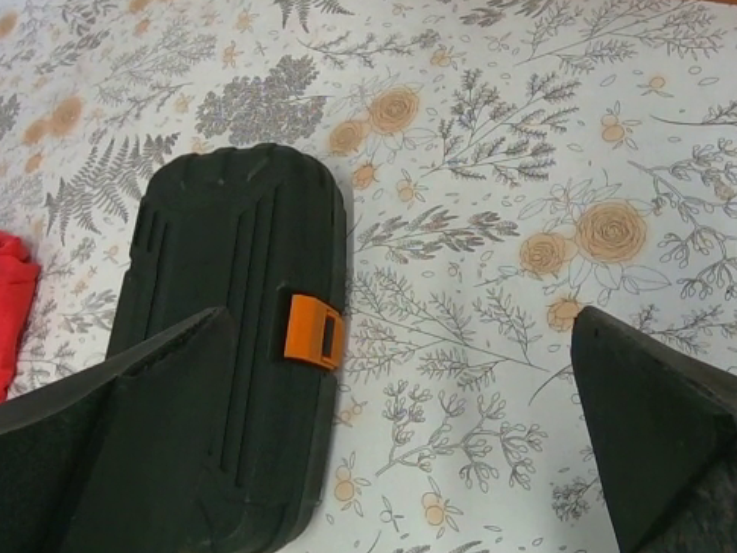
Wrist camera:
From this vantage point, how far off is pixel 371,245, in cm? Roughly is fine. About 41 centimeters from the camera.
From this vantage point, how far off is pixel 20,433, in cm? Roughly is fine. I'd say 8 centimeters.
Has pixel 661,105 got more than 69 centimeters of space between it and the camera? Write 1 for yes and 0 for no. 0
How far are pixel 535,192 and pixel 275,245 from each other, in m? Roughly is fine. My estimate is 0.16 meters.
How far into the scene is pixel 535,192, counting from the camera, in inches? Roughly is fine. About 14 inches from the camera.
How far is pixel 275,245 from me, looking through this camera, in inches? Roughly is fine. It's 14 inches away.
